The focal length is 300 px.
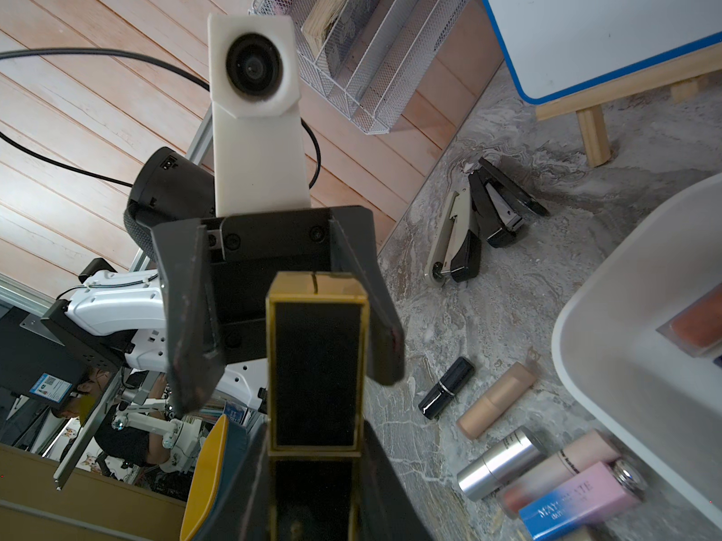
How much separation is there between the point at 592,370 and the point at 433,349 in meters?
0.189

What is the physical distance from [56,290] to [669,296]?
92.6 cm

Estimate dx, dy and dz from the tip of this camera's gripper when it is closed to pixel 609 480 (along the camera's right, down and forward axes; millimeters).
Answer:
(172, 77, 130)

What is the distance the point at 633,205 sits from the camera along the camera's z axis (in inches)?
12.31

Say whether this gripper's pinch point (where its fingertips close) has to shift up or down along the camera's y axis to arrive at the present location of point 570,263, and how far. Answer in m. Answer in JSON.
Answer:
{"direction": "up", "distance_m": 0.056}

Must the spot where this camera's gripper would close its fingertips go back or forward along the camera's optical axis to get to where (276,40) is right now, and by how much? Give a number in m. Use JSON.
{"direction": "forward", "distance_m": 0.028}

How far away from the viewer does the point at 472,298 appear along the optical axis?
1.354ft

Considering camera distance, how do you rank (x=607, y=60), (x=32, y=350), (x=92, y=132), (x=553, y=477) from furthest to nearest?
1. (x=32, y=350)
2. (x=92, y=132)
3. (x=607, y=60)
4. (x=553, y=477)

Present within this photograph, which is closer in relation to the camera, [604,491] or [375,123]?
[604,491]

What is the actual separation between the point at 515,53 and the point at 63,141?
74.9 centimetres

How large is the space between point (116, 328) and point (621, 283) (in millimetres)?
475

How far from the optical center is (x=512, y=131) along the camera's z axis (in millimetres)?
502

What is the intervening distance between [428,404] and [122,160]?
0.675 m

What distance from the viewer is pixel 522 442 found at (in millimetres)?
274

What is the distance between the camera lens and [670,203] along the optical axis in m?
0.230

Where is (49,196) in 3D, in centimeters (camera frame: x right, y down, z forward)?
(-62.4, -13.8, 51.6)

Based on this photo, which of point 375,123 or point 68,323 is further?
point 375,123

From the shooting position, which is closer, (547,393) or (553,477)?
(553,477)

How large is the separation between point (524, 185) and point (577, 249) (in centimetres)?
12.5

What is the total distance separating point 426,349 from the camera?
17.09 inches

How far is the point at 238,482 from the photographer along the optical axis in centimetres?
6.5

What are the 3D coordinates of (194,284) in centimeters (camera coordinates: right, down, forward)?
(-5.7, 0.4, 9.6)

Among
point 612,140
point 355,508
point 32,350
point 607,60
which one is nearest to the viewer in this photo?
point 355,508

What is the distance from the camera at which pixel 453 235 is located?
457 millimetres

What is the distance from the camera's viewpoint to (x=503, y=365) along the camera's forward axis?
0.336m

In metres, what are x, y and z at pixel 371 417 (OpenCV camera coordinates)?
(0.010, 0.204, 0.458)

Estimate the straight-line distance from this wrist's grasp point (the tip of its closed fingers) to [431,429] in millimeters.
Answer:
313
